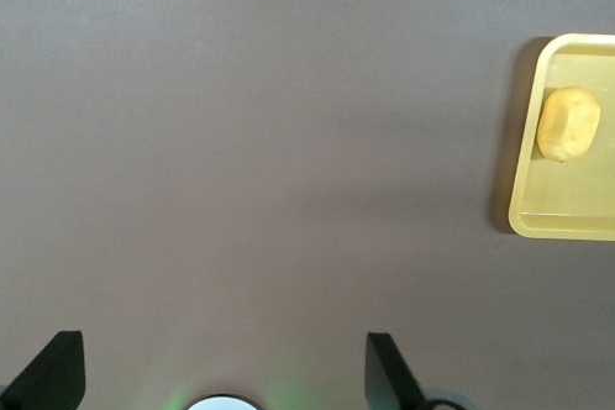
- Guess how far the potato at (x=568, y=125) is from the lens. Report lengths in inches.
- About 23.0 inches from the camera.
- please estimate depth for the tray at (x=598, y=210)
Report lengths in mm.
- 642 millimetres, roughly.
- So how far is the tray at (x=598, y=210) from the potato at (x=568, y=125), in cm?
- It comes to 14.6 centimetres.
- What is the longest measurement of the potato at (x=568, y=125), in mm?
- I make the potato at (x=568, y=125) about 92 millimetres.
